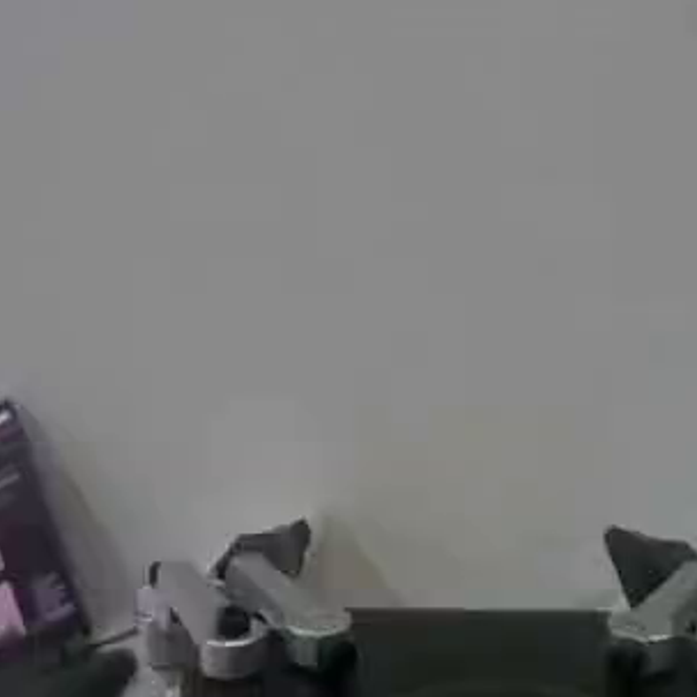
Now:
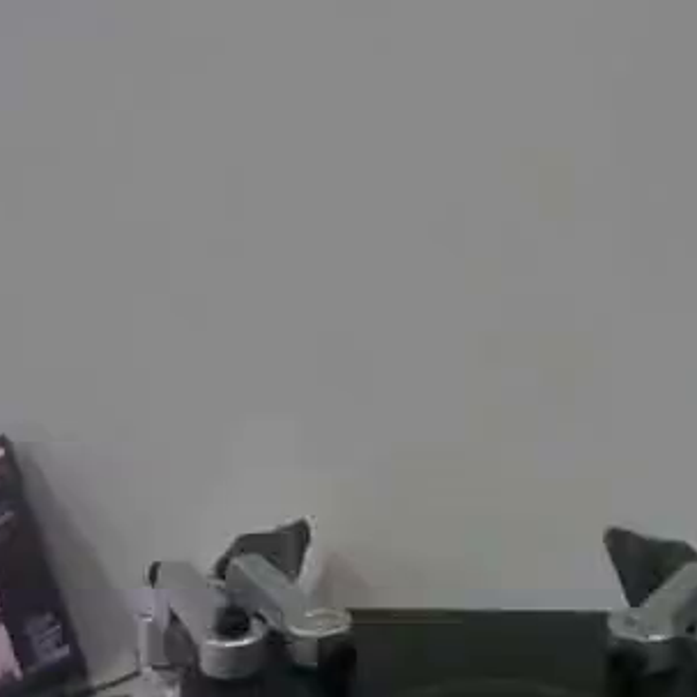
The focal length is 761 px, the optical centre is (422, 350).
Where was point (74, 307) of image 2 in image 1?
[79, 274]
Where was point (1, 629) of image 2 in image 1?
[5, 586]
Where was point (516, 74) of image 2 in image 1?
[516, 51]
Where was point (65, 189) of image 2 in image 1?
[71, 158]
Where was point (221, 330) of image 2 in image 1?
[223, 299]
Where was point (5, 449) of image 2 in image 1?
[10, 412]
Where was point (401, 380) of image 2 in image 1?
[398, 351]
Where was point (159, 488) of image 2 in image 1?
[161, 454]
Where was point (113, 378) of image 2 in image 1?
[117, 345]
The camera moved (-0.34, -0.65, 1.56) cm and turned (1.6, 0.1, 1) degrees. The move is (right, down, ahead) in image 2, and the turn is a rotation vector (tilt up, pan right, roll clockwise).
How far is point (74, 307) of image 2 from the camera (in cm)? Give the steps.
Same point in image 1: (79, 274)
Lens distortion: small
Without the rotation = (79, 274) rotated by (-1.6, -0.1, -1) degrees = (77, 301)
Disparity in y = 301 − 307 = -6 px, too small to triangulate
Estimated depth ≈ 74.8 cm
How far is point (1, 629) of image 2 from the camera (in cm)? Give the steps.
Same point in image 1: (5, 586)
Lens distortion: small
Without the rotation = (5, 586) rotated by (-1.6, -0.1, -1) degrees = (4, 617)
Disparity in y = 617 − 629 = -12 px
Pixels from centre = 617 − 350 = 267 px
Depth = (focal length × move down − pixels from centre × move ahead) ÷ disparity = (761 × (-0.65) − 267 × 1.56) ÷ (-12) = (-494.65 − 416.52) ÷ (-12) = -911.17 ÷ (-12) = 75.9 cm
